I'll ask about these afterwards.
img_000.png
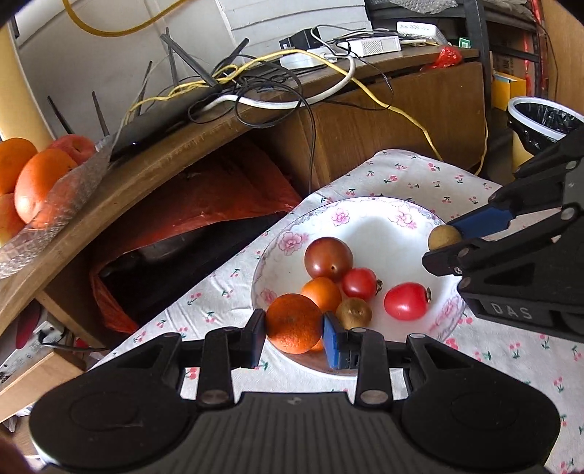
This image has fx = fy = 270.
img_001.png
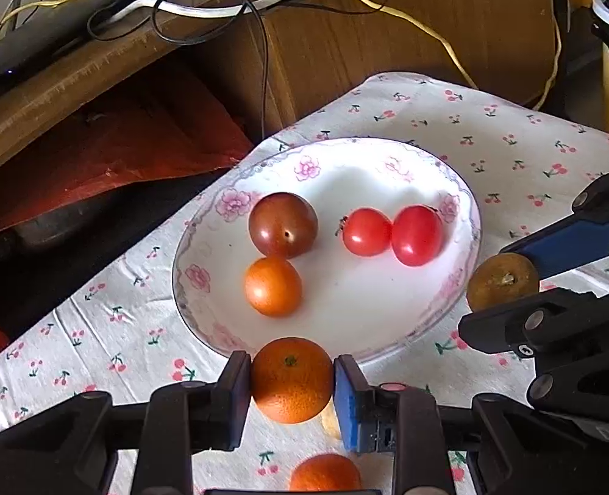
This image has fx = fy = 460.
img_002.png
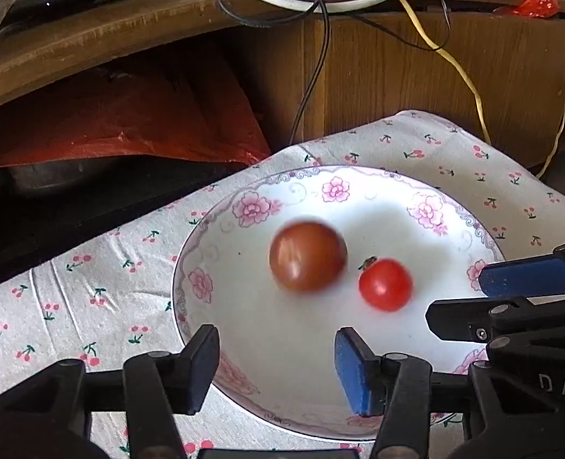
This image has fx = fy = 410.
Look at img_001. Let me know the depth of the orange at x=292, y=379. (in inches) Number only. 5.4
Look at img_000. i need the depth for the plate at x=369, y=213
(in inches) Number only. 10.4
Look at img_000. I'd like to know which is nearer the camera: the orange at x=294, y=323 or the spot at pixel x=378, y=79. orange at x=294, y=323
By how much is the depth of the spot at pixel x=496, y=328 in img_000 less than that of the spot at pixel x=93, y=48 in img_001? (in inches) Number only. 5.5
